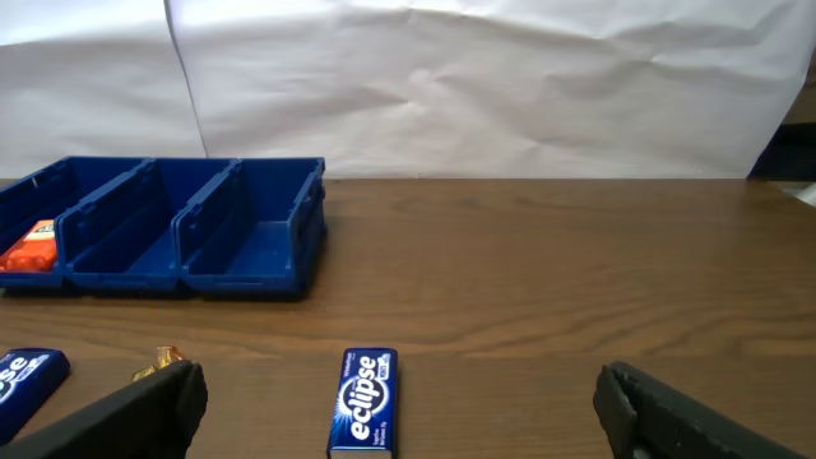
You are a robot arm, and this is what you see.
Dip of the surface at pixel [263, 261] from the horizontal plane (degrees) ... 1
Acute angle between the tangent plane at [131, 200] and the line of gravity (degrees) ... 1
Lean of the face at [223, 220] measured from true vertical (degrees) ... 3
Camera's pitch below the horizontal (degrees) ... 30
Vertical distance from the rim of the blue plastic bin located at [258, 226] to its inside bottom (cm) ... 8
